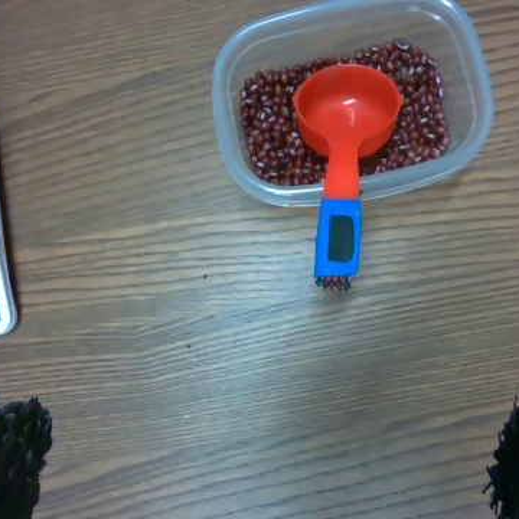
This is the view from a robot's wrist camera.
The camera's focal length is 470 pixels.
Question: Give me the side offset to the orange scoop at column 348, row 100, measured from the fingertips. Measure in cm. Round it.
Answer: right by 5 cm

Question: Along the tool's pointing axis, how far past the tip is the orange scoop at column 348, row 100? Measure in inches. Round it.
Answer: 10 in

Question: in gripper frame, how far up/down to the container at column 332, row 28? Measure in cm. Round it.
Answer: up by 8 cm

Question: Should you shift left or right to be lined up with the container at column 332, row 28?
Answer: right

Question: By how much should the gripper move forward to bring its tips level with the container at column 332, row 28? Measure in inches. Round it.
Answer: 10 in

